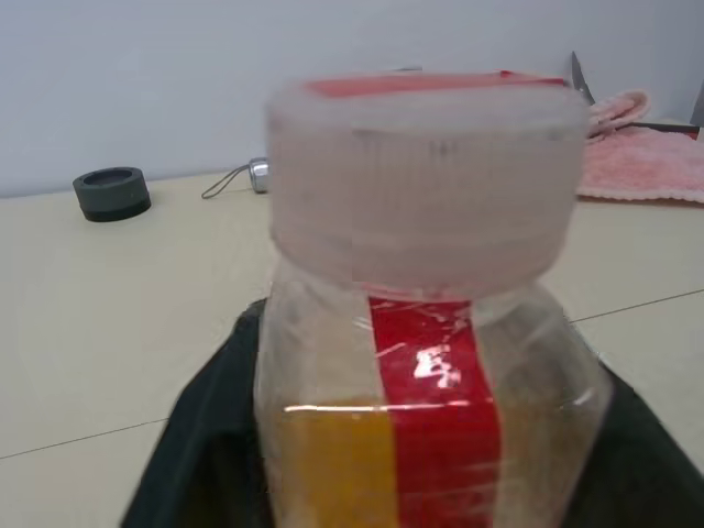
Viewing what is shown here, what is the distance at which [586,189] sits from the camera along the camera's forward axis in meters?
0.42

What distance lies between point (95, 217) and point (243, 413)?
419 millimetres

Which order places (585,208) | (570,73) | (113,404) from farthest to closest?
(570,73) > (585,208) > (113,404)

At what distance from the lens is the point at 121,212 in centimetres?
41.2

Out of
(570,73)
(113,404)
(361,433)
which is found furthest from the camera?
(570,73)

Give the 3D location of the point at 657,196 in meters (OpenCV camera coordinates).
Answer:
(0.283, -0.066, 0.404)

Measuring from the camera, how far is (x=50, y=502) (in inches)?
6.92

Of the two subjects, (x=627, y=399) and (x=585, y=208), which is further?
(x=585, y=208)

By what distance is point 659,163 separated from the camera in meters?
0.44

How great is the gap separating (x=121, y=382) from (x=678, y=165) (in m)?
0.52

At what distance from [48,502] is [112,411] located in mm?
46

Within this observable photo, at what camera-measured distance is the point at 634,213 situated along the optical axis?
39.4 cm

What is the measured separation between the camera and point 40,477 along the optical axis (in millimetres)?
186

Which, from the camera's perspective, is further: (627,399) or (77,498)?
(77,498)

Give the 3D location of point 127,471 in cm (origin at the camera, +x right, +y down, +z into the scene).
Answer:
(-10.0, 9.0, 18.7)

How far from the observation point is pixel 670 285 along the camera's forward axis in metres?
0.29

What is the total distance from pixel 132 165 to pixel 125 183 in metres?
0.10

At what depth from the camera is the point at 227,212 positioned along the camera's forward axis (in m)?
0.42

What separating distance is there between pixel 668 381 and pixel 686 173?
30.4cm

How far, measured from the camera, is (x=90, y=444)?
0.20 m

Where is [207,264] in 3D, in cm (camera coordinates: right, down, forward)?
(-11.5, -0.2, 33.7)

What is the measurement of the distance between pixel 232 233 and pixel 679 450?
35.9 centimetres
